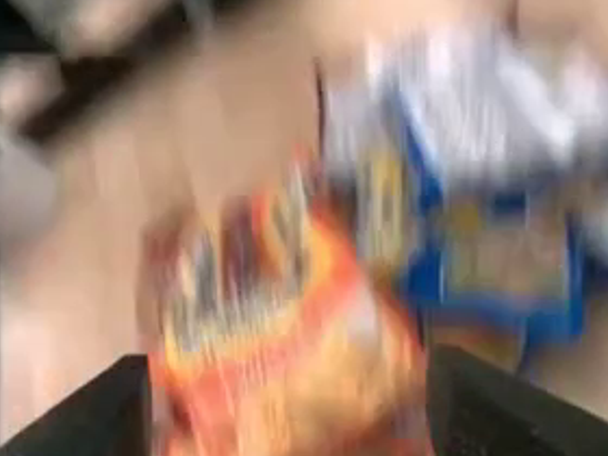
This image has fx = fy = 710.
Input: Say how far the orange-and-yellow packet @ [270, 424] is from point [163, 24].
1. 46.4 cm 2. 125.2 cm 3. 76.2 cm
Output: 1.
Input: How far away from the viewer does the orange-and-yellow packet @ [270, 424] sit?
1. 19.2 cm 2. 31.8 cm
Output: 2.
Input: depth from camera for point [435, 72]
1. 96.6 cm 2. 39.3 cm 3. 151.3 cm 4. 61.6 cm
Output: 2.
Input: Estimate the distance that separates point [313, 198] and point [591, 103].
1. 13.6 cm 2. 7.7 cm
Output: 1.
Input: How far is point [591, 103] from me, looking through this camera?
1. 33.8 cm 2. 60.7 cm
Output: 1.
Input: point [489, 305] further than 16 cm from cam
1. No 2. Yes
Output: 2.
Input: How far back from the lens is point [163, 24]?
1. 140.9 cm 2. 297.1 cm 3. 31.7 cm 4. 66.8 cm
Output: 4.
